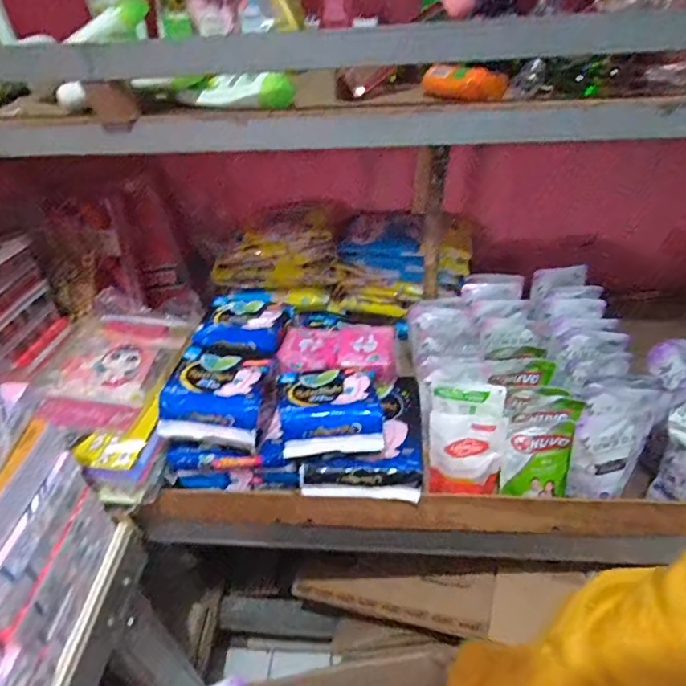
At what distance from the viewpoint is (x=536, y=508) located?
0.62 meters

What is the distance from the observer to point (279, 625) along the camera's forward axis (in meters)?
1.12

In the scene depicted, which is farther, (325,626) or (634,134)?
(325,626)

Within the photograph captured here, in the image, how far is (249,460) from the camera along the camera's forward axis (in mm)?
642

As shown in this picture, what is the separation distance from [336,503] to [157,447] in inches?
9.26

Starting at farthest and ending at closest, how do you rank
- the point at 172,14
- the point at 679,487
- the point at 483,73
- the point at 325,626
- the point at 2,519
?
1. the point at 325,626
2. the point at 172,14
3. the point at 679,487
4. the point at 483,73
5. the point at 2,519

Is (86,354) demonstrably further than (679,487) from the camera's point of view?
Yes

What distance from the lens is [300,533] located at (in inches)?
27.02

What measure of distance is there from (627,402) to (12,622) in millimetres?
683

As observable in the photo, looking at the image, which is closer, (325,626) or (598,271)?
(598,271)

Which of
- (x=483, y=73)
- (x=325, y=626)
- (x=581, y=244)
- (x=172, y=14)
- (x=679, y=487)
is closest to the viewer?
(x=483, y=73)

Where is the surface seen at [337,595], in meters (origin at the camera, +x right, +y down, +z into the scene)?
(-0.009, 0.424, 0.855)

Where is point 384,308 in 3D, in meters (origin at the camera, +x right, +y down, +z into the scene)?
(0.070, -0.058, 0.868)

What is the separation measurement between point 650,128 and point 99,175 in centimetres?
80.0

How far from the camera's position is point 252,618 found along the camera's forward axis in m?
1.14

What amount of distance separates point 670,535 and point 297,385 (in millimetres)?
494

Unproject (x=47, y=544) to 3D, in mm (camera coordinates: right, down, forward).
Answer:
(-303, 206, 523)

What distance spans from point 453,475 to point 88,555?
43.3cm

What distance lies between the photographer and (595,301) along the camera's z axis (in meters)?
0.75

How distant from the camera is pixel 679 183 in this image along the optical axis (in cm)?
66.1

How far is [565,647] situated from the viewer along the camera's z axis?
0.37m

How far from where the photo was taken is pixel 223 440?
0.63m

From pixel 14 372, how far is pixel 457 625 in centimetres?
72.2
